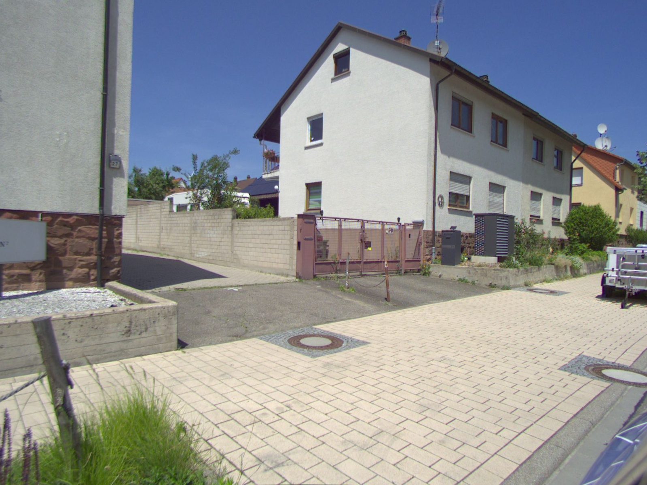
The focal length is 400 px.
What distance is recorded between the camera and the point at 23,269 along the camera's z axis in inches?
239

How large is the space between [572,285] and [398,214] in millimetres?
5839

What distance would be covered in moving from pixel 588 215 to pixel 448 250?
1303cm

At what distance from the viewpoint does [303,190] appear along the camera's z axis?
1871 centimetres

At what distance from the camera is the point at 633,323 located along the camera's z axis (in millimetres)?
7495

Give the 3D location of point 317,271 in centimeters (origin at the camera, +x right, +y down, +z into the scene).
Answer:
(-18, 75, 1058)

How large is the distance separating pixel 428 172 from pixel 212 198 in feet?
28.4

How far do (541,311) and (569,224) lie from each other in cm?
1722

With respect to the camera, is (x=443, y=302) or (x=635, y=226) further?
(x=635, y=226)

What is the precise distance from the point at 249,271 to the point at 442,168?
310 inches

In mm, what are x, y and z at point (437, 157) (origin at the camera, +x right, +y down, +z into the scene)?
(4028, -2908, 14365)

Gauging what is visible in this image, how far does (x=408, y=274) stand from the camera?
1311cm

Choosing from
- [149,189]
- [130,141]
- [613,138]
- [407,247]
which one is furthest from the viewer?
[613,138]

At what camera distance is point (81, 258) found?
6.63m

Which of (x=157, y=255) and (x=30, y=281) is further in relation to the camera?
(x=157, y=255)

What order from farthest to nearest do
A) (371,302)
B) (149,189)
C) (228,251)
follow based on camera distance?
1. (149,189)
2. (228,251)
3. (371,302)

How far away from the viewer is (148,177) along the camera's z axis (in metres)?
32.6

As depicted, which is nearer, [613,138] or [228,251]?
[228,251]

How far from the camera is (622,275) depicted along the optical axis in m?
10.2

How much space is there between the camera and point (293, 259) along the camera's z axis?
10591 millimetres

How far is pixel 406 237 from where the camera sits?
1331 cm

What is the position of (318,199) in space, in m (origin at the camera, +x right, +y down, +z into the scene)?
(-0.27, -1.91, 18.37)

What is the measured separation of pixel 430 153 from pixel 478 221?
432 centimetres
